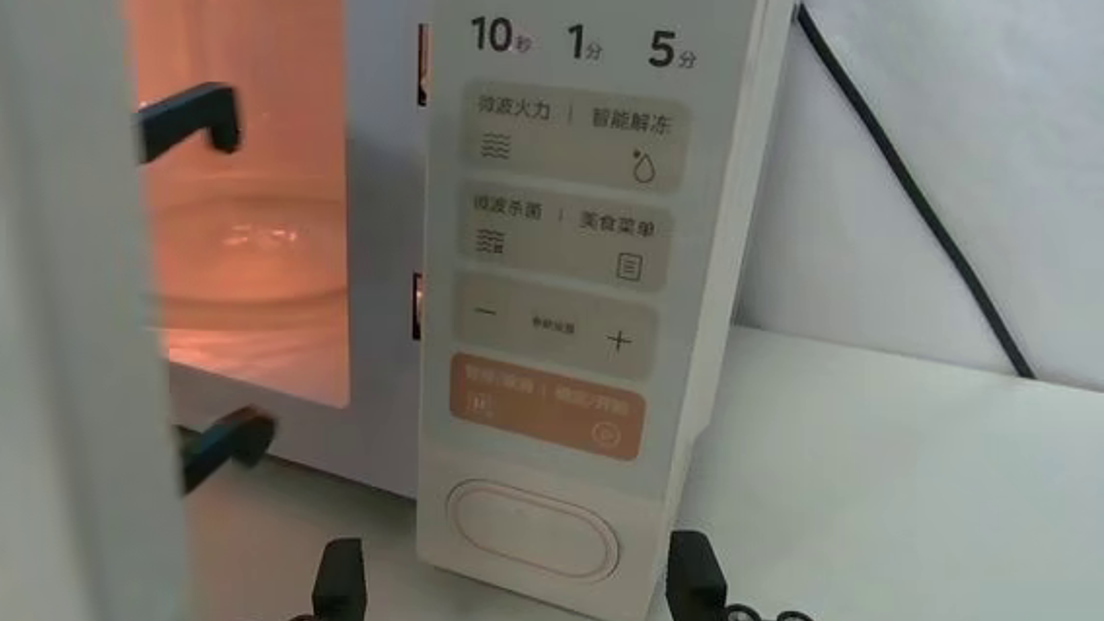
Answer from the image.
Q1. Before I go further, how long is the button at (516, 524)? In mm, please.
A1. 56 mm.

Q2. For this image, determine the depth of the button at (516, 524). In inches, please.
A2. 9.7 in.

